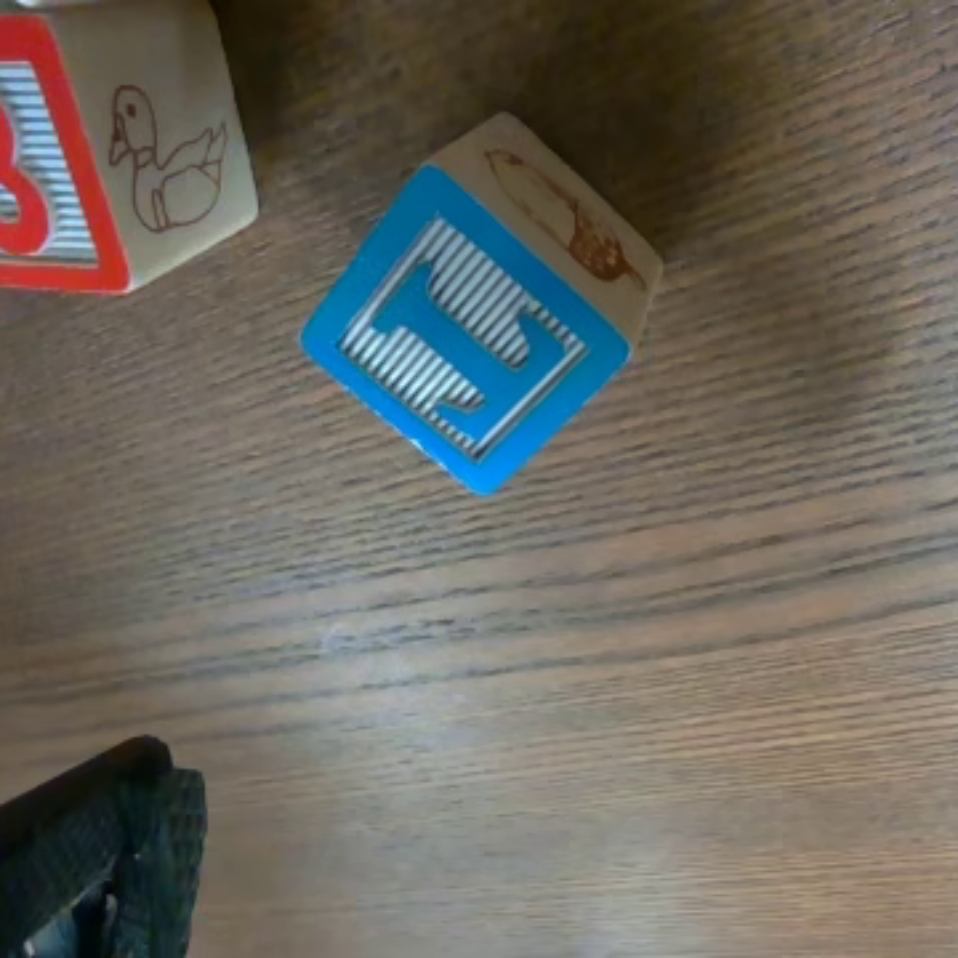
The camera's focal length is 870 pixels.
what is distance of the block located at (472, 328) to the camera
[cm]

10 centimetres

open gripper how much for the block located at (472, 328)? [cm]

3 centimetres

